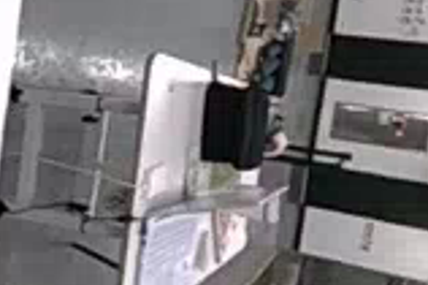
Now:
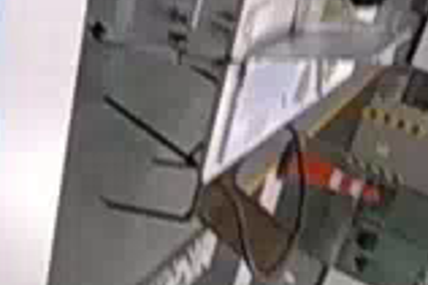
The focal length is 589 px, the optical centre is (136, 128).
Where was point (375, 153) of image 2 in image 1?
out of view
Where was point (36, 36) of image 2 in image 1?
out of view
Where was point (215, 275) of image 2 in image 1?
out of view
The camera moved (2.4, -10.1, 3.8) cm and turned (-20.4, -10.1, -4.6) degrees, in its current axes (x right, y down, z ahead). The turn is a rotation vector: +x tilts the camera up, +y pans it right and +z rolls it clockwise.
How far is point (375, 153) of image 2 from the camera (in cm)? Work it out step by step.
Same point in image 1: out of view, so can't triangulate
Depth by eye ~ 794.6 cm
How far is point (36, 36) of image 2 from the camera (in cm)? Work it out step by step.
Same point in image 1: out of view, so can't triangulate
Depth by eye ~ 49.9 cm
